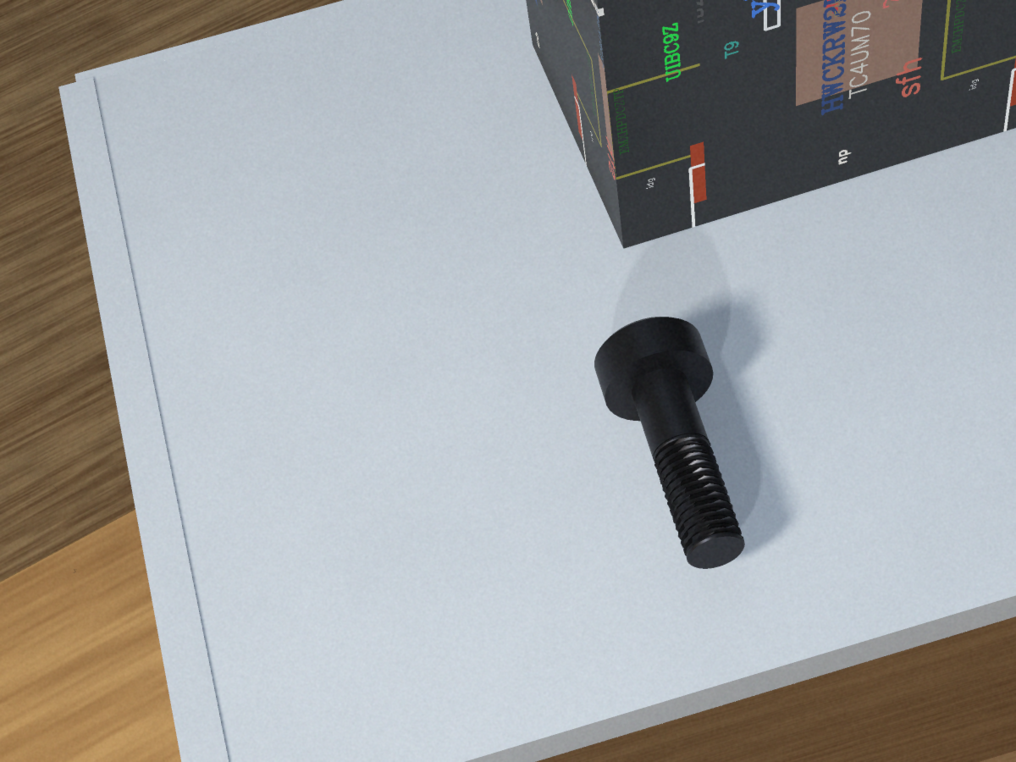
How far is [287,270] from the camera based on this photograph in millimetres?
438

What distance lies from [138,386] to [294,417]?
37 mm

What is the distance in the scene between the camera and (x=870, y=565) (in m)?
0.38

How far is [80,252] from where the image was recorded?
2.10 m

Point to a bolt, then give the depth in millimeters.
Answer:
(664,399), 384 millimeters

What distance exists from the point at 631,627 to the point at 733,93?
0.370ft

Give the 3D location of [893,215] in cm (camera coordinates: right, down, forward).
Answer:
(8.5, -3.6, 42.7)

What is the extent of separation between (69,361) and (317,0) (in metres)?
0.56

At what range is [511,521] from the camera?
0.39m

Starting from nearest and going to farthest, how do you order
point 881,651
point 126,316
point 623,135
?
point 881,651 < point 623,135 < point 126,316

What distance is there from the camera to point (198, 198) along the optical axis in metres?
0.45

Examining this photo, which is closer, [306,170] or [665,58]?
[665,58]

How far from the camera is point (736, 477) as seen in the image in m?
0.39

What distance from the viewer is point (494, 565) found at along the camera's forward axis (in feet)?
1.27

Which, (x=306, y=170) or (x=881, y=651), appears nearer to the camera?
(x=881, y=651)

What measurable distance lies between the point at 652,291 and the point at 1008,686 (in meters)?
0.15

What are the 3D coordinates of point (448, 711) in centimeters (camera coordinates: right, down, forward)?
(-1.1, 6.3, 36.9)

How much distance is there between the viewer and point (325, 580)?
15.32 inches
